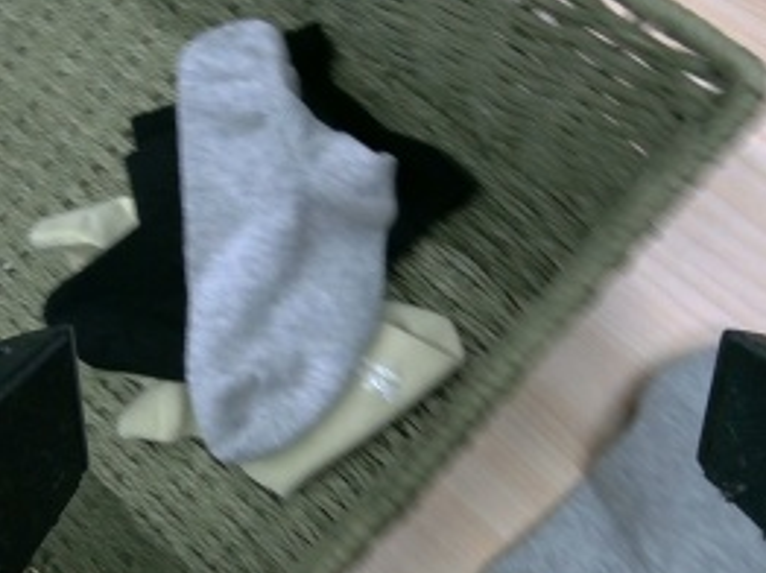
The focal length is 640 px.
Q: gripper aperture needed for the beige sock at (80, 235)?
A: about 19 millimetres
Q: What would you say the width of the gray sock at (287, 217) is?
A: about 70 millimetres
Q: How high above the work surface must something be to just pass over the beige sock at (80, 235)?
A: about 69 millimetres
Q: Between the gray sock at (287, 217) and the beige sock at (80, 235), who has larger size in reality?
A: the gray sock
